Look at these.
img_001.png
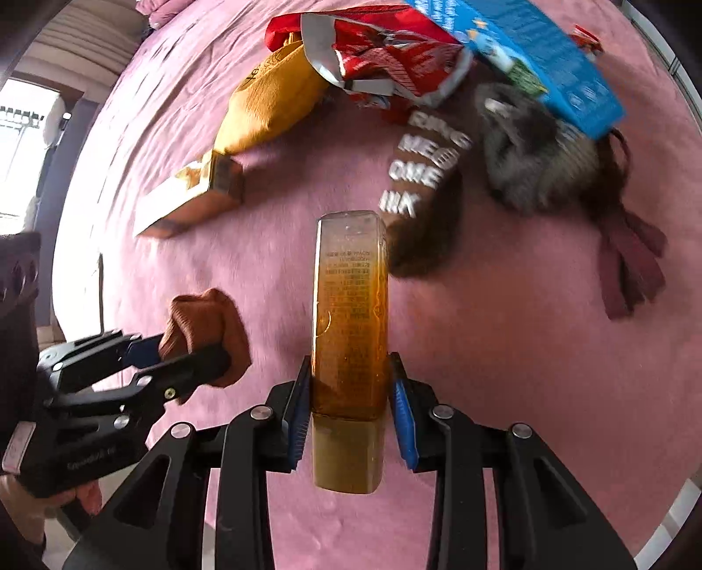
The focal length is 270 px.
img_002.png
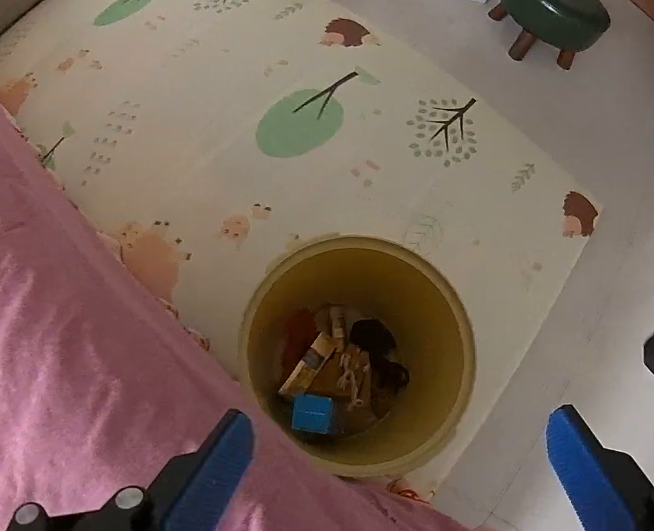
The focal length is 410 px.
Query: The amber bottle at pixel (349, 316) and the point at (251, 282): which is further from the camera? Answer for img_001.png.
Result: the point at (251, 282)
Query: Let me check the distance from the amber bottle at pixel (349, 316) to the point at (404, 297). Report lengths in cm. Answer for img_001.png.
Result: About 4.8cm apart.
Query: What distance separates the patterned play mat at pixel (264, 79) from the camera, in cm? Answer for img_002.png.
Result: About 88.9cm from the camera.
